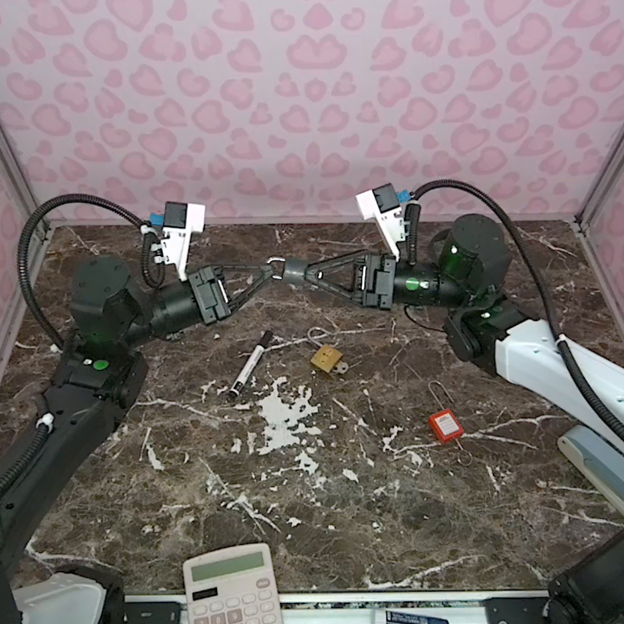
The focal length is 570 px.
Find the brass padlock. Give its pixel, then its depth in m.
(327, 357), 1.001 m
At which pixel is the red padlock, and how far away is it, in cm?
(445, 425), 91.8 cm
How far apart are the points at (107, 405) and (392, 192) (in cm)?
39.4
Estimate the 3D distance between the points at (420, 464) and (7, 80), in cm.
95.2
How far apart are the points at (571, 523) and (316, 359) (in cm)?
45.2
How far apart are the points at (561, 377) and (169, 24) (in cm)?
78.9
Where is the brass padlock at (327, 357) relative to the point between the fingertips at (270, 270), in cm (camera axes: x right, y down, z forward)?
9.2, 15.2, 31.2
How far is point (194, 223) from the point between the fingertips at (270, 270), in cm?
10.8
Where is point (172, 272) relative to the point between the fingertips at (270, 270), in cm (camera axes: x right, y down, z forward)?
-11.1, 0.2, -3.7
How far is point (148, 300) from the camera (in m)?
0.638
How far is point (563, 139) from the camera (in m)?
1.122
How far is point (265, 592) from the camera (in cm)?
76.0
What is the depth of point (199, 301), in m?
0.622
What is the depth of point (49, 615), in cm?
54.3
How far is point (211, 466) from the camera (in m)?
0.890
